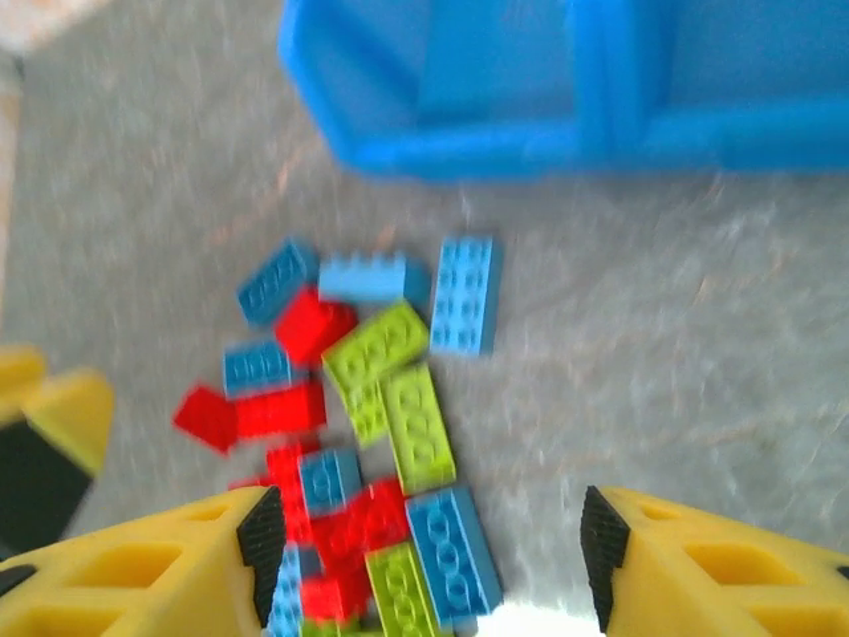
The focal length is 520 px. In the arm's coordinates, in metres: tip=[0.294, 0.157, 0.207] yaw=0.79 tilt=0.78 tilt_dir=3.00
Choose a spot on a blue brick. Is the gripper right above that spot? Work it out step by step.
Blue brick: pixel (458, 567)
Spot straight below the gripper: (626, 434)
Error right in the picture ≈ -0.084 m
Error up in the picture ≈ -0.070 m
Picture right, in the arm's axes = (cos(yaw), sin(yaw)) = (cos(0.79), sin(0.79)) = (0.704, 0.710)
Picture up, in the arm's axes = (-sin(yaw), cos(yaw)) = (-0.710, 0.704)
Move = error right × picture right + error up × picture up = -0.084 × (0.704, 0.710) + (-0.070) × (-0.710, 0.704) = (-0.009, -0.109) m
Target = tip + move = (0.294, 0.157) + (-0.009, -0.109) = (0.285, 0.048) m
Distance to move = √((-0.009)² + (-0.109)²) = 0.109 m
Lined up (within 0.02 m)? 0.109 ≥ 0.02, so no
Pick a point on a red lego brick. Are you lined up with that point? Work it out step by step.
Red lego brick: pixel (313, 324)
Spot straight below the gripper: (626, 434)
Error right in the picture ≈ -0.177 m
Error up in the picture ≈ 0.062 m
Picture right, in the arm's axes = (cos(yaw), sin(yaw)) = (cos(0.79), sin(0.79)) = (0.704, 0.710)
Picture up, in the arm's axes = (-sin(yaw), cos(yaw)) = (-0.710, 0.704)
Move = error right × picture right + error up × picture up = -0.177 × (0.704, 0.710) + 0.062 × (-0.710, 0.704) = (-0.169, -0.082) m
Target = tip + move = (0.294, 0.157) + (-0.169, -0.082) = (0.125, 0.075) m
Distance to move = √((-0.169)² + (-0.082)²) = 0.188 m
Lined up (within 0.02 m)? 0.188 ≥ 0.02, so no
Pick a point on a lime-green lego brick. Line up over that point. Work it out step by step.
Lime-green lego brick: pixel (426, 465)
Spot straight below the gripper: (626, 434)
Error right in the picture ≈ -0.108 m
Error up in the picture ≈ -0.021 m
Picture right, in the arm's axes = (cos(yaw), sin(yaw)) = (cos(0.79), sin(0.79)) = (0.704, 0.710)
Picture up, in the arm's axes = (-sin(yaw), cos(yaw)) = (-0.710, 0.704)
Move = error right × picture right + error up × picture up = -0.108 × (0.704, 0.710) + (-0.021) × (-0.710, 0.704) = (-0.061, -0.091) m
Target = tip + move = (0.294, 0.157) + (-0.061, -0.091) = (0.233, 0.066) m
Distance to move = √((-0.061)² + (-0.091)²) = 0.110 m
Already lined up (within 0.02 m)? 0.110 ≥ 0.02, so no
